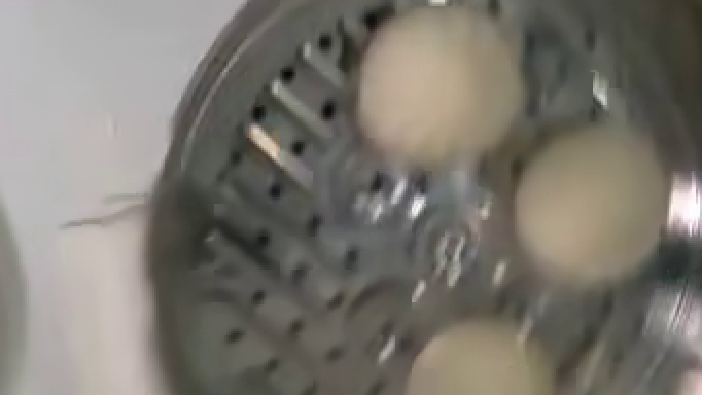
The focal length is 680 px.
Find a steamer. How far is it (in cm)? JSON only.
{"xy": [293, 225], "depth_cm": 33.7}
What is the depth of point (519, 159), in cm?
34.8
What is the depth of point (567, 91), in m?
0.345
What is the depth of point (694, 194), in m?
0.362
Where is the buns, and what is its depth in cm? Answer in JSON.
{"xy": [443, 85], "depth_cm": 29.4}
